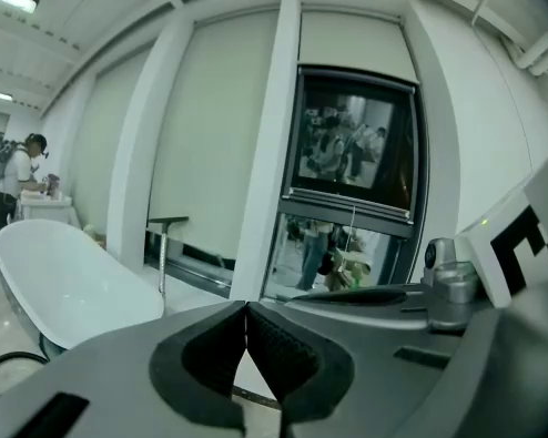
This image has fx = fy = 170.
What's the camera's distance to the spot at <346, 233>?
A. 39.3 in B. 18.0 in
A.
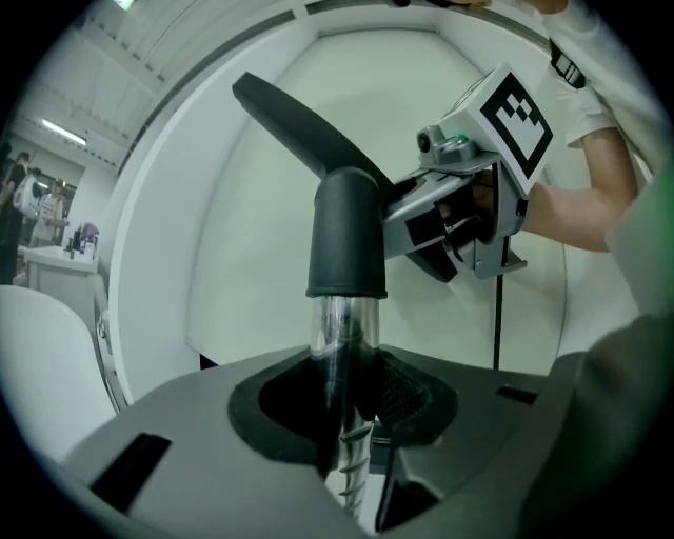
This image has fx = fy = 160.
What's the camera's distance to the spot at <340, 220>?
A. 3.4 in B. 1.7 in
A.
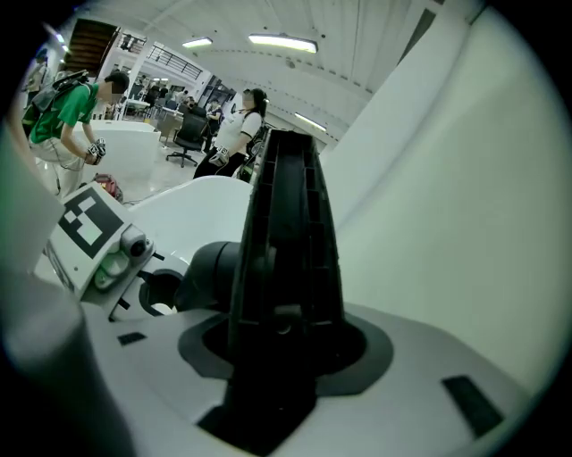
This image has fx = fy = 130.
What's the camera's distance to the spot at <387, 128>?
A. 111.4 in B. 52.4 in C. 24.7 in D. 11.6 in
D.
